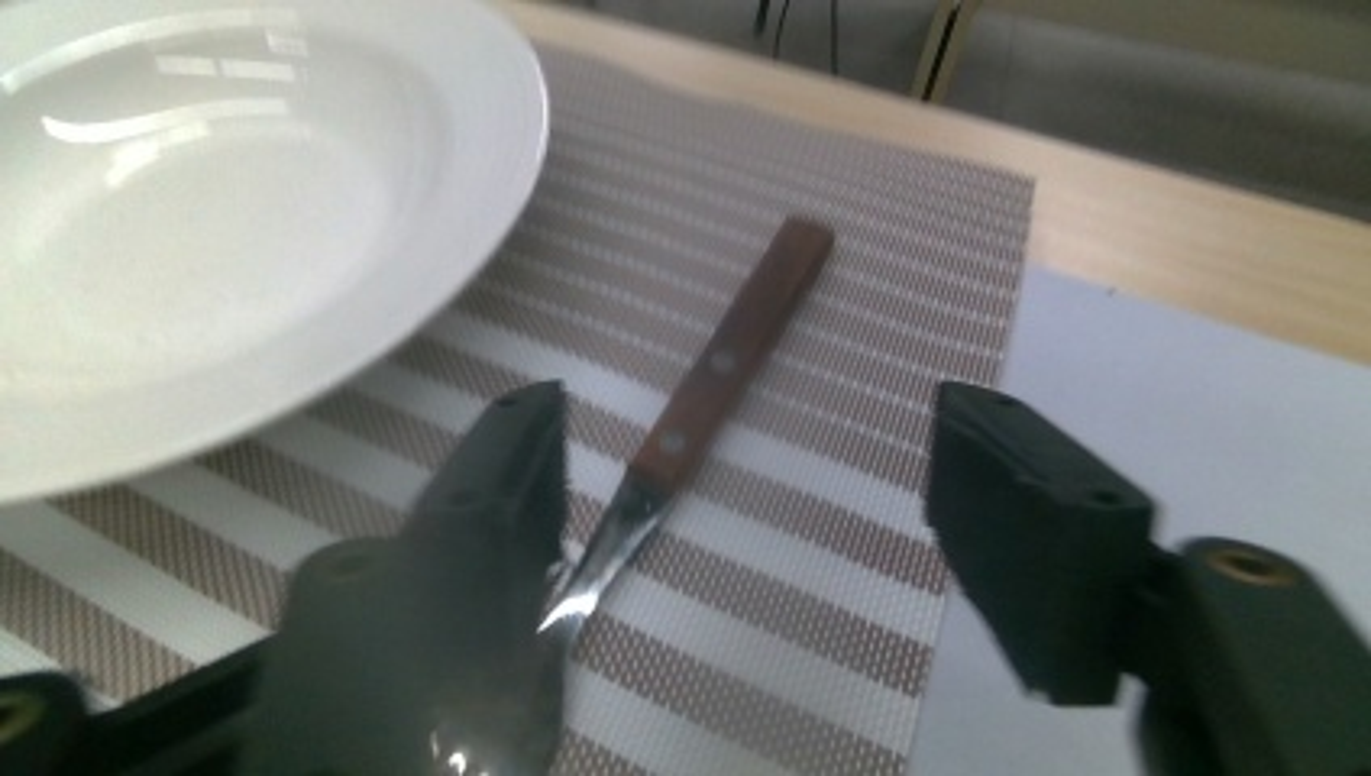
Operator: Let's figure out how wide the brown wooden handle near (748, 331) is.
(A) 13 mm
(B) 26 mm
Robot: A
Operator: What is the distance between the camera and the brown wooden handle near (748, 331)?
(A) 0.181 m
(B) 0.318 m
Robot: A
